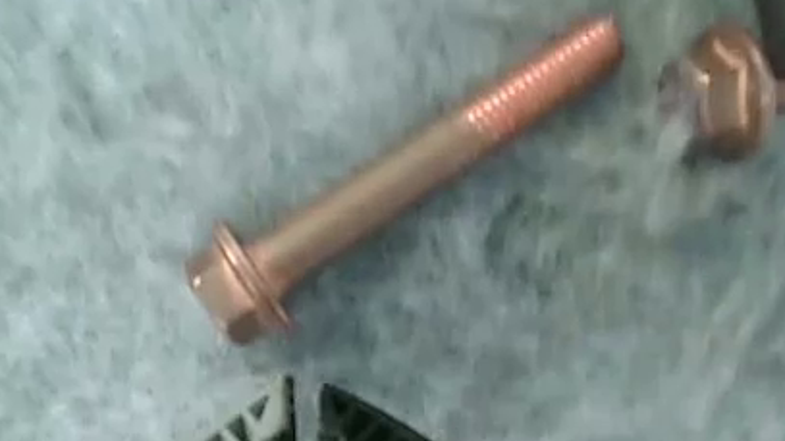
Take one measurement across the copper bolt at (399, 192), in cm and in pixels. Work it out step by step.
Actual size ~ 6.9 cm
Endpoints: (201, 303), (603, 78)
Size in the image = sqrt((603 - 201)**2 + (303 - 78)**2) = 461 px
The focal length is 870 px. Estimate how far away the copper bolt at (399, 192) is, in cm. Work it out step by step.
Distance from the camera = focal length * actual size / size in the image = 870 * 6.9 / 461 = 13.0 cm
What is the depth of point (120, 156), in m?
0.133
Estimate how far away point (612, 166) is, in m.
0.138
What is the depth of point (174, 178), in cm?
13.4
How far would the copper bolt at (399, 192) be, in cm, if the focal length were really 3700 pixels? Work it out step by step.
Distance from the camera = focal length * actual size / size in the image = 3700 * 6.9 / 461 = 55.4 cm
